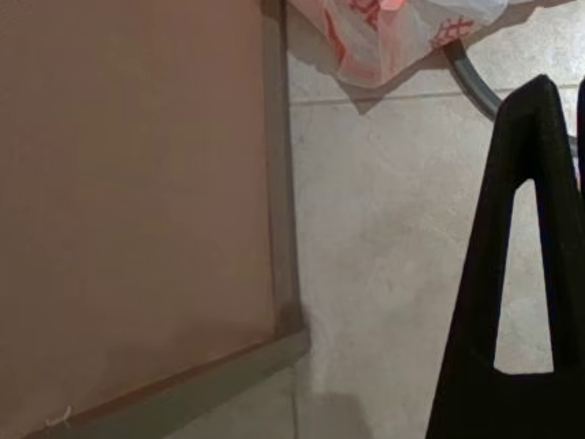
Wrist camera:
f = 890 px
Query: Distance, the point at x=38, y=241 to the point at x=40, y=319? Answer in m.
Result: About 0.028 m
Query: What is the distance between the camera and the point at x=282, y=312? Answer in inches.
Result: About 25.4 in
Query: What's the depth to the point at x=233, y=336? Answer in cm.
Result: About 55.4 cm
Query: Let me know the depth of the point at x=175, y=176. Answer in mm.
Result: About 476 mm
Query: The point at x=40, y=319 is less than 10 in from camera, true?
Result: Nope
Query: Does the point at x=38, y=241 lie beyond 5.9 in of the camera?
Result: Yep
